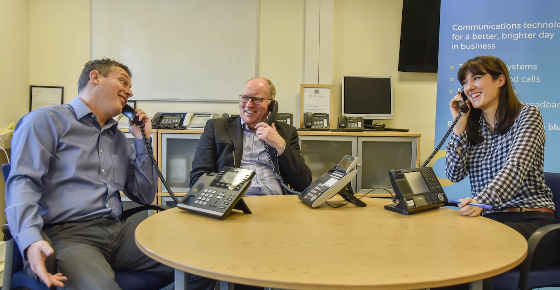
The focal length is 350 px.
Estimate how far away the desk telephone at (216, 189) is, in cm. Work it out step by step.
Edges: (176, 206), (247, 206)
True span parallel to the image plane ≈ 27.0 cm
Apparent span = 247 − 176 = 71 px
Distance = focal length × true span ÷ apparent span = 350 × 27.0 ÷ 71 = 133.1 cm
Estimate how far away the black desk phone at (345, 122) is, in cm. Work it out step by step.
Edges: (331, 129), (363, 130)
True span parallel to the image plane ≈ 30.4 cm
Apparent span = √((363 − 331)² + (130 − 129)²) = 32 px
Distance = focal length × true span ÷ apparent span = 350 × 30.4 ÷ 32 = 332.5 cm
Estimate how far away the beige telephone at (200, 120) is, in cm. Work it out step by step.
Edges: (186, 128), (218, 114)
True span parallel to the image plane ≈ 32.9 cm
Apparent span = √((218 − 186)² + (128 − 114)²) = 35 px
Distance = focal length × true span ÷ apparent span = 350 × 32.9 ÷ 35 = 329.0 cm
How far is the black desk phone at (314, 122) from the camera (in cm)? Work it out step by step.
Edges: (298, 129), (328, 130)
True span parallel to the image plane ≈ 28.7 cm
Apparent span = √((328 − 298)² + (130 − 129)²) = 30 px
Distance = focal length × true span ÷ apparent span = 350 × 28.7 ÷ 30 = 334.8 cm
